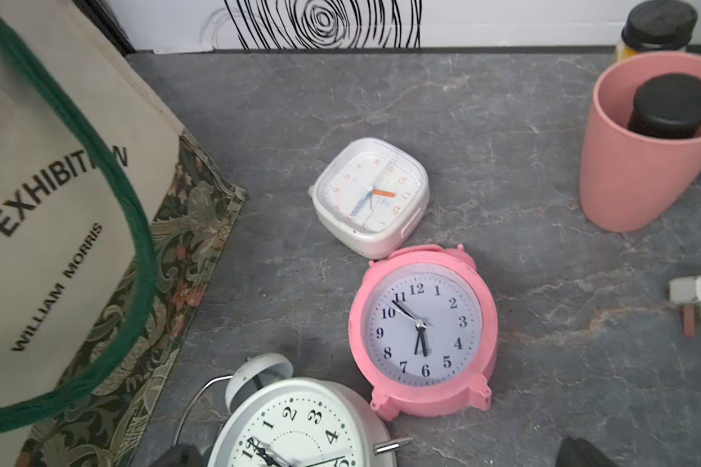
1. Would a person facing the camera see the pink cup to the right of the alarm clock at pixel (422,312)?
No.
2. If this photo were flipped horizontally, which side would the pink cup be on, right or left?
Left.
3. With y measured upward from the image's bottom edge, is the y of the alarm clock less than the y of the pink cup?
Yes.
